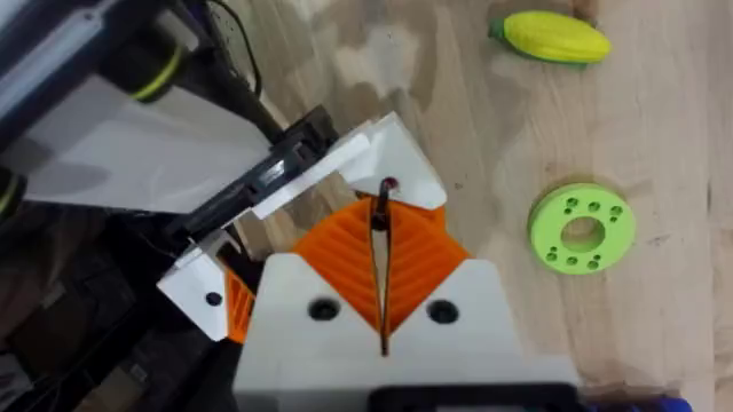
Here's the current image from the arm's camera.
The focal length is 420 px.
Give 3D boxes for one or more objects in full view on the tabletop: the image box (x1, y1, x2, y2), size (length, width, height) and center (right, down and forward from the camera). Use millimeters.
1. green plastic ring: [529, 183, 636, 275]; [91, 86, 22]; [196, 19, 388] mm

